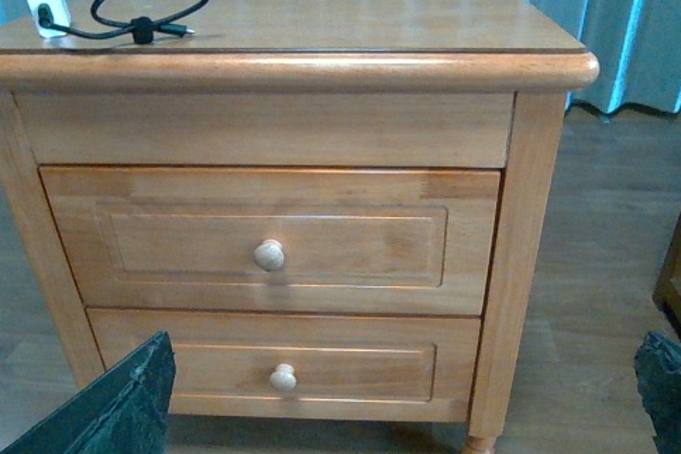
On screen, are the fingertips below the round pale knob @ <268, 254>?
yes

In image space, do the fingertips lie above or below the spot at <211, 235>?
below

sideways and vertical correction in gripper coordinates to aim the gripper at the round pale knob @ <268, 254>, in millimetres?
left 75 millimeters, down 184 millimeters

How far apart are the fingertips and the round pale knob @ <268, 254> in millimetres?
365 millimeters

